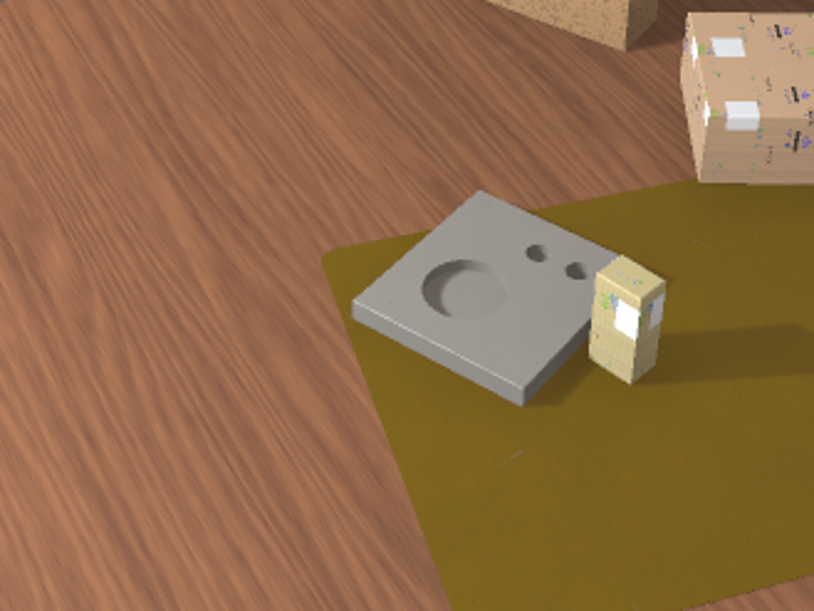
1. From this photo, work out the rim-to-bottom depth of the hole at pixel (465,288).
around 0.7 centimeters
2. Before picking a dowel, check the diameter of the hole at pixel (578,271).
around 1.3 centimeters
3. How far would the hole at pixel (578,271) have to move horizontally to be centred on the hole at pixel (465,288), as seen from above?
around 5.9 centimeters
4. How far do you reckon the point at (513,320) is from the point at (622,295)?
around 6.7 centimeters
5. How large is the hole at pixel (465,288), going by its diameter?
around 4.3 centimeters
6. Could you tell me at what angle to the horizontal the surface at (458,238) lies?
around 0 degrees
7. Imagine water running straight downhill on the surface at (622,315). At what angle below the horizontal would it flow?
around 90 degrees
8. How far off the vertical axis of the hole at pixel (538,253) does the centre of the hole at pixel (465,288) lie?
around 4.6 centimeters
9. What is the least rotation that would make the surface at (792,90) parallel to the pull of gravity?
around 90 degrees
